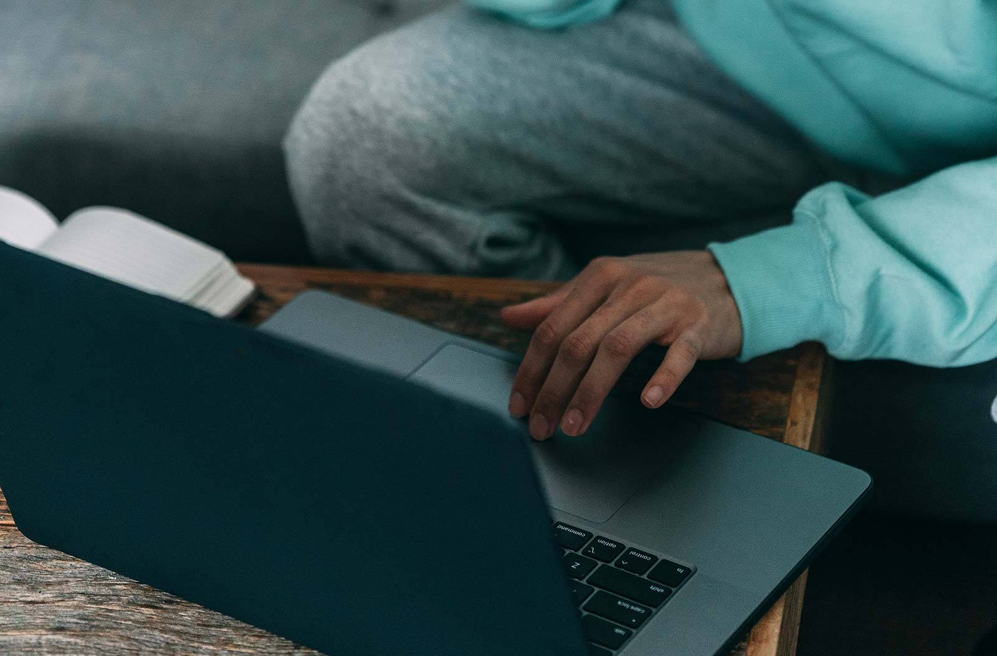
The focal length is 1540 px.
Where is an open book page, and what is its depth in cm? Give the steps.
Location: (147, 257)
Edge pixels: (58, 229), (249, 293)
Size in the image = √((249 − 58)² + (293 − 229)²) = 201 px
Actual size ≈ 12.8 cm
Distance = focal length × actual size / size in the image = 1540 × 12.8 / 201 = 98.1 cm
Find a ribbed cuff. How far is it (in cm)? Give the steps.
Location: (782, 288)
Edge pixels: (759, 232), (802, 341)
Size in the image = √((802 − 759)² + (341 − 232)²) = 117 px
Actual size ≈ 6.5 cm
Distance = focal length × actual size / size in the image = 1540 × 6.5 / 117 = 85.6 cm
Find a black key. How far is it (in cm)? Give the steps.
Location: (629, 585)
Edge pixels: (592, 574), (666, 597)
Size in the image = √((666 − 592)² + (597 − 574)²) = 77 px
Actual size ≈ 3.6 cm
Distance = focal length × actual size / size in the image = 1540 × 3.6 / 77 = 72.0 cm
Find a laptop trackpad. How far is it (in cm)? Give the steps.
Location: (561, 456)
Edge pixels: (428, 360), (643, 481)
Size in the image = √((643 − 428)² + (481 − 360)²) = 247 px
Actual size ≈ 13.0 cm
Distance = focal length × actual size / size in the image = 1540 × 13.0 / 247 = 81.1 cm
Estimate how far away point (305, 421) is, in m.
0.62
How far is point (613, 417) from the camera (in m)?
0.83
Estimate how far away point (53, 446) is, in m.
0.72
